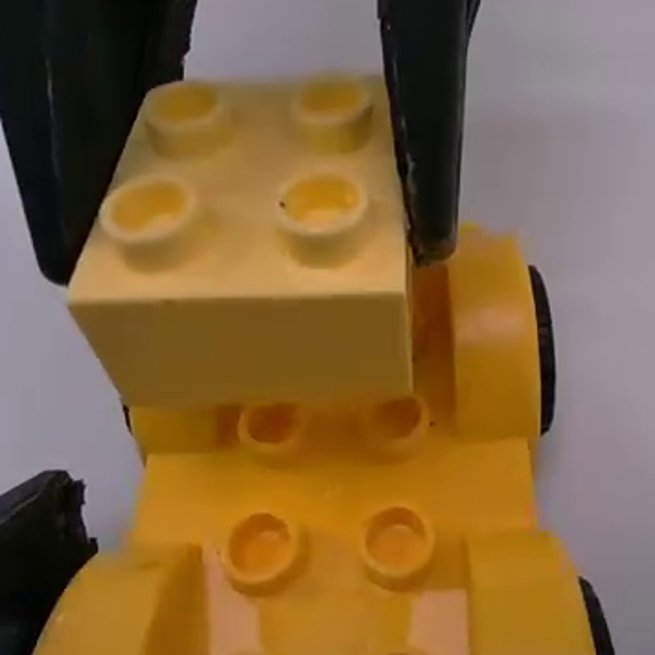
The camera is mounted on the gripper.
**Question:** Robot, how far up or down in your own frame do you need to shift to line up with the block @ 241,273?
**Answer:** 4.0 cm up

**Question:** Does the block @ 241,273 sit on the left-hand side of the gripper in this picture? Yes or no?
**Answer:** yes

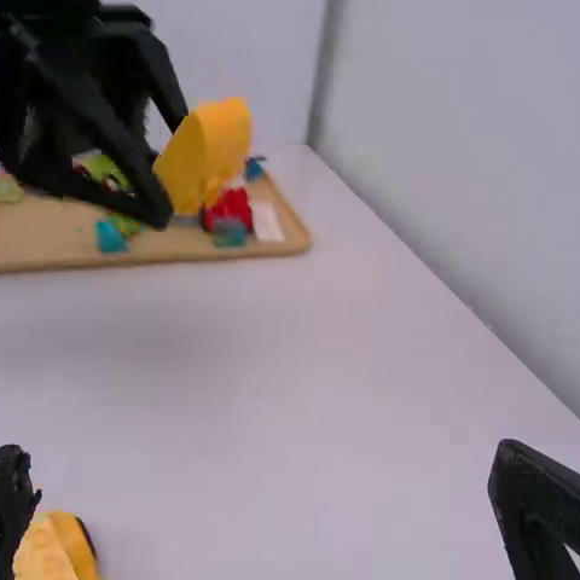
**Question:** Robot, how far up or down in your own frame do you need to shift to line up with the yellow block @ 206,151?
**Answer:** 4.1 cm up

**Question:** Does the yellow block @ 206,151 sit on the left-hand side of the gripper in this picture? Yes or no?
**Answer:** yes

